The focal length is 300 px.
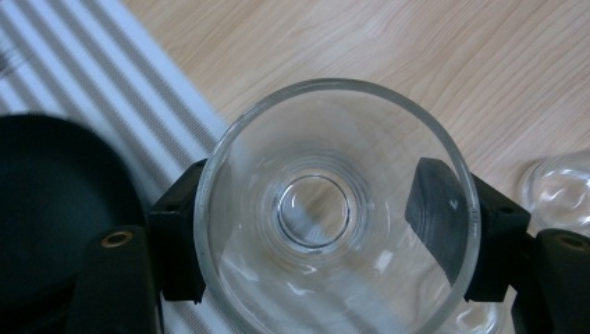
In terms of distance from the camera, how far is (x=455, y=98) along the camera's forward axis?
0.22 metres

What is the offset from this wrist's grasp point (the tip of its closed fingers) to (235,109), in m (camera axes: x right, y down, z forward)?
(-0.055, -0.051, 0.121)

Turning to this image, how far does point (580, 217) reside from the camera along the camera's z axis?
0.20 m

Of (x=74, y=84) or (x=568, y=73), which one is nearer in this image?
(x=568, y=73)

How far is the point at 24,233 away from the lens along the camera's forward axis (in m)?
0.23

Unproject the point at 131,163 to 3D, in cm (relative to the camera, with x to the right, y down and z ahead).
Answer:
(-12.6, -0.2, 23.4)

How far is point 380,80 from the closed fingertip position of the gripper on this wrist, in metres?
0.14

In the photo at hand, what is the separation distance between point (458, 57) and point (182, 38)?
0.22 meters

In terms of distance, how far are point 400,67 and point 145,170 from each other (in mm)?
210

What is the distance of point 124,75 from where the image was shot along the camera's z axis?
0.806ft

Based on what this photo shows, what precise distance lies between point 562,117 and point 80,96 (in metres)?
0.37

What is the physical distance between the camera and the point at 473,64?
0.726 ft

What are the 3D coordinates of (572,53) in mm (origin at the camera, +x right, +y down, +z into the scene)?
(201, -81, 216)

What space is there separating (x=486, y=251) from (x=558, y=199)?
0.18 meters

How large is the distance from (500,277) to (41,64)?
342mm

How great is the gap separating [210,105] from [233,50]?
4.8cm

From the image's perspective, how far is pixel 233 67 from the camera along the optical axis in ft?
0.78

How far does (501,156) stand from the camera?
21.0cm

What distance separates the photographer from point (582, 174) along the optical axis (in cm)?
20.2

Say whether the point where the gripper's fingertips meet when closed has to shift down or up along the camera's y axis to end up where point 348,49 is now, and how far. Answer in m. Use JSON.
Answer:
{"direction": "up", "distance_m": 0.097}

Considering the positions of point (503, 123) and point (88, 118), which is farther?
point (88, 118)

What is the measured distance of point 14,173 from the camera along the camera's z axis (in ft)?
0.75

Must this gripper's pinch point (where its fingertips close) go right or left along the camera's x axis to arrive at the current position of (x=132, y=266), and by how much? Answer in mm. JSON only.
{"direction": "left", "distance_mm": 43}

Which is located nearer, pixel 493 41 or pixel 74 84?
pixel 493 41

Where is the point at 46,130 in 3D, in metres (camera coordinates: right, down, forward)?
(-0.183, -0.027, 0.221)
